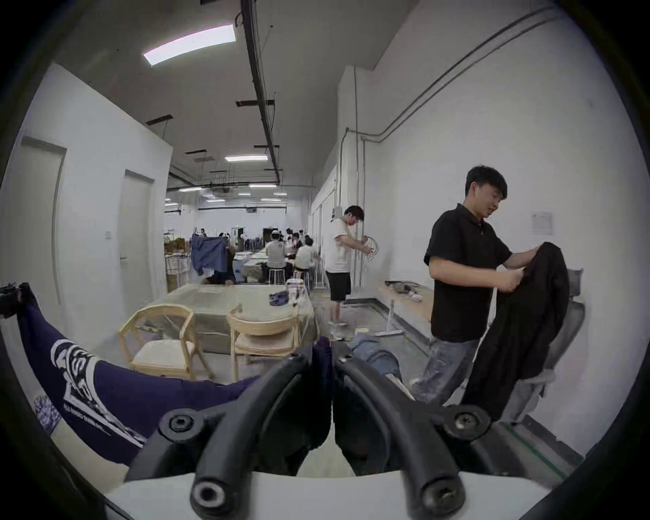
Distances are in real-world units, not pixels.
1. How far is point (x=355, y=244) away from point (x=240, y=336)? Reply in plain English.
Between point (x=355, y=244) and point (x=240, y=336), the distance is 1.74 metres.
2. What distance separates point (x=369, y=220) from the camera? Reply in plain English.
The distance between the camera and point (x=369, y=220) comes out to 3.42 metres.
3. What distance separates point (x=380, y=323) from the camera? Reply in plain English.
In camera coordinates, point (x=380, y=323) has a depth of 2.79 metres.
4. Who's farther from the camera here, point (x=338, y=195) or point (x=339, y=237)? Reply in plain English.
As for point (x=338, y=195) and point (x=339, y=237), the farther away is point (x=338, y=195).
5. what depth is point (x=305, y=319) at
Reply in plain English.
The depth of point (x=305, y=319) is 1.82 metres.
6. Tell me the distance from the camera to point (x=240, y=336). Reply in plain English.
The z-distance from the camera to point (x=240, y=336) is 1.41 metres.
